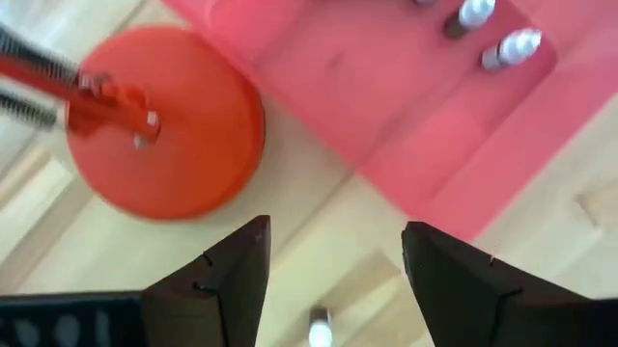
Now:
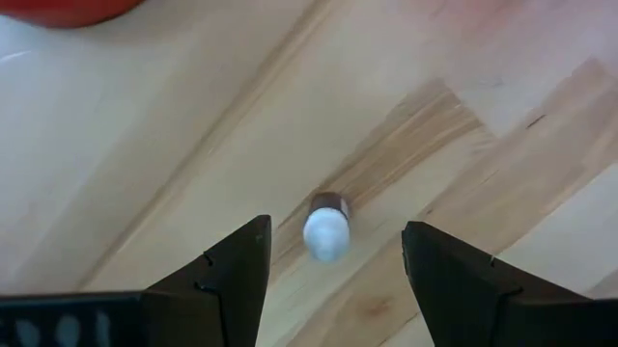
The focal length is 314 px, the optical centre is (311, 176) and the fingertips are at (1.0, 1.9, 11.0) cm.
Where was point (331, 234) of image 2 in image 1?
[322, 337]
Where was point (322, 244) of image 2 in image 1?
[318, 342]
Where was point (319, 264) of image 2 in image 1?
out of view
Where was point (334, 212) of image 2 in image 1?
[324, 324]
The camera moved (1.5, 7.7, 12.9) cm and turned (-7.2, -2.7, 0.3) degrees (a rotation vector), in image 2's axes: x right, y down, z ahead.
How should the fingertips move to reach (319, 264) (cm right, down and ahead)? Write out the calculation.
Same point in image 1: out of view, so can't triangulate
Estimated depth ≈ 16.1 cm
Right of the camera = (x - centre x) · depth / focal length = (319 - 311) · 16.1 / 314 = 0.4 cm
Down from the camera = (y - centre y) · depth / focal length = (264 - 176) · 16.1 / 314 = 4.5 cm
From the fingertips = (right, down, depth) - fingertips = (0.4, 4.5, 16.1) - (1.0, 1.9, 11.0) = (-0.6, 2.6, 5.1) cm
Between the fingers? no
